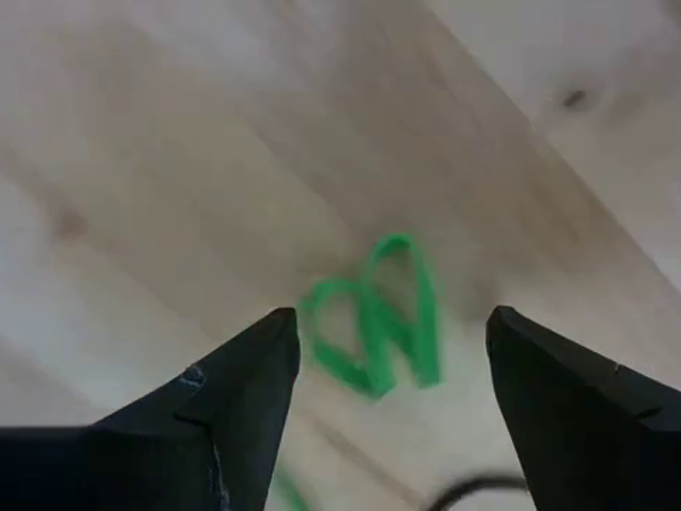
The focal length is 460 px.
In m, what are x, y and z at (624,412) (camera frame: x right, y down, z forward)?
(0.038, 0.021, 0.061)

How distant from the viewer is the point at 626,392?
0.065 m

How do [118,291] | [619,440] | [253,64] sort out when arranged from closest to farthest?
[619,440] → [253,64] → [118,291]

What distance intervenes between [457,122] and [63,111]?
90mm

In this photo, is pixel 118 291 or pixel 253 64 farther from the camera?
pixel 118 291

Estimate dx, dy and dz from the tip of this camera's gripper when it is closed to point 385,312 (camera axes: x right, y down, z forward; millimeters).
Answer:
(-3, -3, 10)

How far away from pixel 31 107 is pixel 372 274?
0.088 metres

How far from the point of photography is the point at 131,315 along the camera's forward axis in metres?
0.127

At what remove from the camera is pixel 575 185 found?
0.336ft

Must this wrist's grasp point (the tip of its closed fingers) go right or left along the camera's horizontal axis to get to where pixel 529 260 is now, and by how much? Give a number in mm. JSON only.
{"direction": "right", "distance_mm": 31}

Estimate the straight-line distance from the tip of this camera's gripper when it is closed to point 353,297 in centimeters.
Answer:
1.6

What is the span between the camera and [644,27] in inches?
3.51

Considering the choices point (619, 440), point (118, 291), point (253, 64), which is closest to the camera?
point (619, 440)

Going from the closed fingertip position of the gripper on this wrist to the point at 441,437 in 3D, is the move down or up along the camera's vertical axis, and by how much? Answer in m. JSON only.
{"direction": "down", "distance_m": 0.035}

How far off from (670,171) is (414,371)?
0.078 m

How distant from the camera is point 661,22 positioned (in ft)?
0.290

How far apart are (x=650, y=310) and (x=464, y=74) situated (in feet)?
0.245

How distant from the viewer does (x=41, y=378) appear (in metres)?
0.138

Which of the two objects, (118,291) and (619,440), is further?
(118,291)

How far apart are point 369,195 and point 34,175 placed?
81 millimetres

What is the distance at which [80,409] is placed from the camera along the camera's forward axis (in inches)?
5.58

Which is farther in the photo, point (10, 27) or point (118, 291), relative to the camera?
point (118, 291)

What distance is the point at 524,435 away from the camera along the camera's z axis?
8.7 cm

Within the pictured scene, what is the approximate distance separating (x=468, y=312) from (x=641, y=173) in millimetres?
51

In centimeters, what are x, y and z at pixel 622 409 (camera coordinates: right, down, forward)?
(3.8, 2.1, 6.1)

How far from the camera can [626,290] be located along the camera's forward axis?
4.35 inches

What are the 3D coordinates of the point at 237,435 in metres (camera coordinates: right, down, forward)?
(-0.015, 0.026, 0.067)
